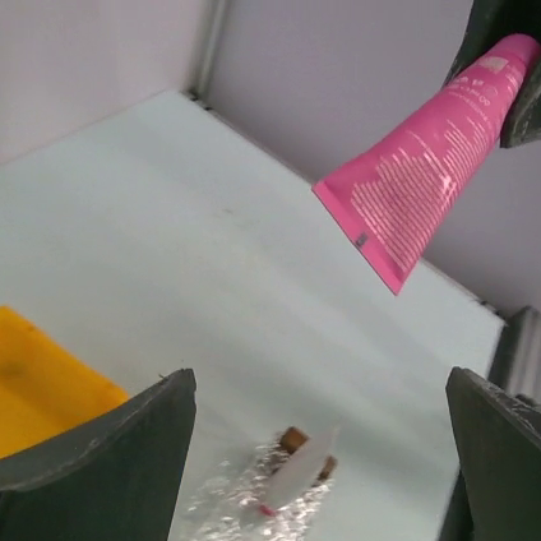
**With a tolerance of 1.3 centimeters, is the gripper pointed at the pink toothpaste near column 391, row 197? True or false?**
False

**How far forward must the end effector still travel before its fingertips come level with the pink toothpaste near column 391, row 197 in centimeters?**
Roughly 6.1 centimeters

